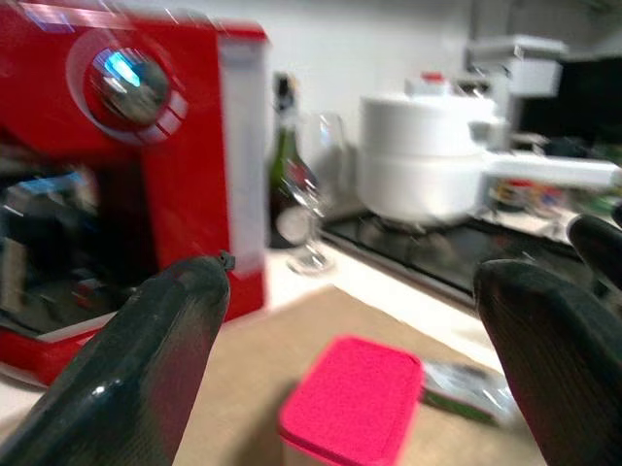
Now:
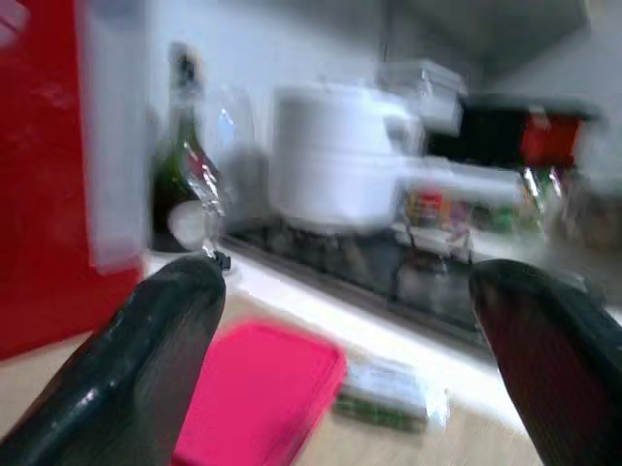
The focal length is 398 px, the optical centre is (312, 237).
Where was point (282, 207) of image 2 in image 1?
[372, 205]
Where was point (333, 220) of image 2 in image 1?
[419, 217]
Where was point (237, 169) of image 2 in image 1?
[331, 165]
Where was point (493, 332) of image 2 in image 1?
on the gripper
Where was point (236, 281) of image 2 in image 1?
[334, 275]
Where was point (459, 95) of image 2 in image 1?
[559, 60]
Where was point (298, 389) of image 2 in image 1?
[389, 388]
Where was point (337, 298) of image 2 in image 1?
[422, 293]
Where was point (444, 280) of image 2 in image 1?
hidden
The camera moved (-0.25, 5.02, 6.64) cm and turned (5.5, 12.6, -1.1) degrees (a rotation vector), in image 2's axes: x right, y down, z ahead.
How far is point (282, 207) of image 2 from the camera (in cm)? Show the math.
Match in image 1: (372, 205)
Lens distortion: small
With the camera's turn undone = (372, 205) rotated by (-5.5, -12.6, 1.1) degrees = (284, 244)
Shift in y = 244 - 207 = 37 px
Pixels from centre = 244 - 237 = 7 px
Depth = (focal length * move down - pixels from centre * move ahead) / shift = (398 * 5.02 - 7 * 6.64) / 37 = (1997.96 - 46.48) / 37 = 1951.48 / 37 = 52.7 cm
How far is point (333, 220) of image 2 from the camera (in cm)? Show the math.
Match in image 1: (419, 217)
Lens distortion: small
With the camera's turn undone = (419, 217) rotated by (-5.5, -12.6, 1.1) degrees = (329, 257)
Shift in y = 257 - 220 = 37 px
Pixels from centre = 257 - 237 = 20 px
Depth = (focal length * move down - pixels from centre * move ahead) / shift = (398 * 5.02 - 20 * 6.64) / 37 = (1997.96 - 132.8) / 37 = 1865.16 / 37 = 50.4 cm
